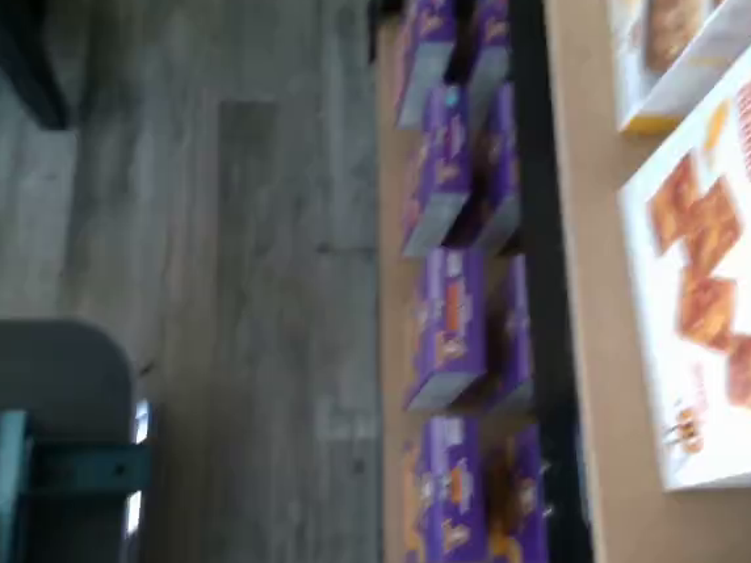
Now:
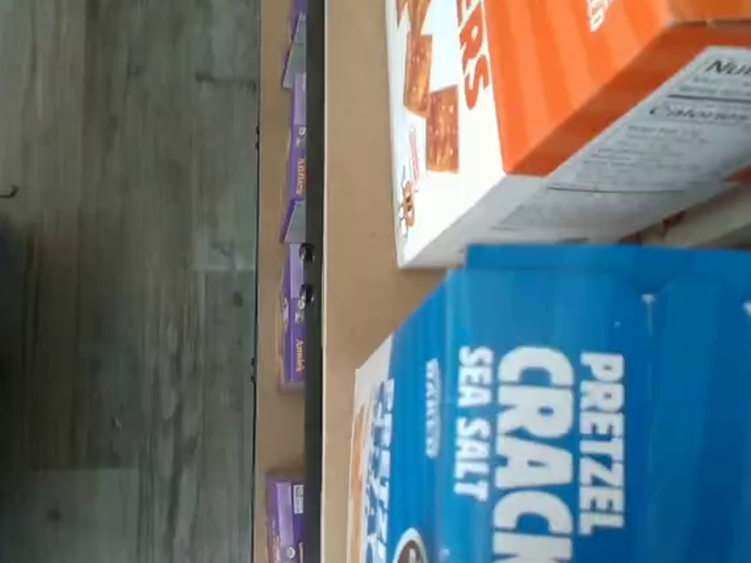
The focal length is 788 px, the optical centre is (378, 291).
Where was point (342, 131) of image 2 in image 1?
[596, 352]
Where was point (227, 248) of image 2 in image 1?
[347, 416]
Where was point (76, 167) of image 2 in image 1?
[206, 341]
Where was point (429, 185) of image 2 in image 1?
[733, 420]
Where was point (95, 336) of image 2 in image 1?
[222, 510]
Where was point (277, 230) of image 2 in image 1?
[401, 396]
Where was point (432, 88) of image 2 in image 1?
[738, 329]
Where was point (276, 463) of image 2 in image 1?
out of view
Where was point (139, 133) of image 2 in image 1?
[265, 307]
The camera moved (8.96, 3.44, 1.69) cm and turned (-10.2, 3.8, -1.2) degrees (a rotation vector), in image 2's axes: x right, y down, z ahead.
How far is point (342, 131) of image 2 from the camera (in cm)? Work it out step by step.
Same point in image 1: (596, 352)
Lens distortion: small
With the camera's turn undone = (596, 352) rotated by (10.2, -3.8, 1.2) degrees = (541, 215)
Disparity in x = 541 − 342 = 199 px
Pixels from centre = 541 − 378 = 163 px
Depth = (focal length × move right − pixels from centre × move ahead) / disparity = (788 × 8.96 − 163 × 1.69) / 199 = (7060.48 − 275.47) / 199 = 6785.01 / 199 = 34.1 cm
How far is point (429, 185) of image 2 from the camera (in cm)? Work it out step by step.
Same point in image 1: (733, 420)
Lens distortion: small
With the camera's turn undone = (733, 420) rotated by (10.2, -3.8, 1.2) degrees = (666, 284)
Disparity in x = 666 − 429 = 237 px
Pixels from centre = 666 − 378 = 288 px
Depth = (focal length × move right − pixels from centre × move ahead) / disparity = (788 × 8.96 − 288 × 1.69) / 237 = (7060.48 − 486.72) / 237 = 6573.76 / 237 = 27.7 cm
